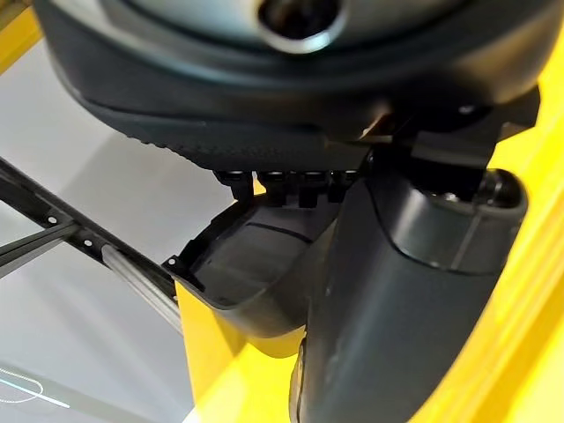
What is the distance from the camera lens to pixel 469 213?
4.8 centimetres

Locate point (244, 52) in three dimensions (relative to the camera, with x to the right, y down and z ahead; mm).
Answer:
(-8, -27, 43)

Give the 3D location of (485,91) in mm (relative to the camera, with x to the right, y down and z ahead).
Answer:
(33, -23, 46)

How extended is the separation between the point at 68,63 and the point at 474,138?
76 mm

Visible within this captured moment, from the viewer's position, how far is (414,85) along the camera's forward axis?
0.150ft

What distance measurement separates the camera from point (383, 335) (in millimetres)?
61

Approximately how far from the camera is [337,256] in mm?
71

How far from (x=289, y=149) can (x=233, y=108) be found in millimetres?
20

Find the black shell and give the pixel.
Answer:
(239, 273)

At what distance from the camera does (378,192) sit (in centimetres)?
5.7

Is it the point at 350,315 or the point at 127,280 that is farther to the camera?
the point at 127,280

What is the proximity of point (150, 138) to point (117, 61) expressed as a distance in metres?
0.020

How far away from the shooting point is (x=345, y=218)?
68 millimetres

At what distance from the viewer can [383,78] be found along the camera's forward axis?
0.045 m

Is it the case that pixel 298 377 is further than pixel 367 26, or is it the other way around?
pixel 298 377

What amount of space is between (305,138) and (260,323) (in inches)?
4.31

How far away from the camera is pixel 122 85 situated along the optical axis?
50 millimetres

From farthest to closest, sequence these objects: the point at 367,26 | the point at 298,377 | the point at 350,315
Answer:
the point at 298,377, the point at 350,315, the point at 367,26
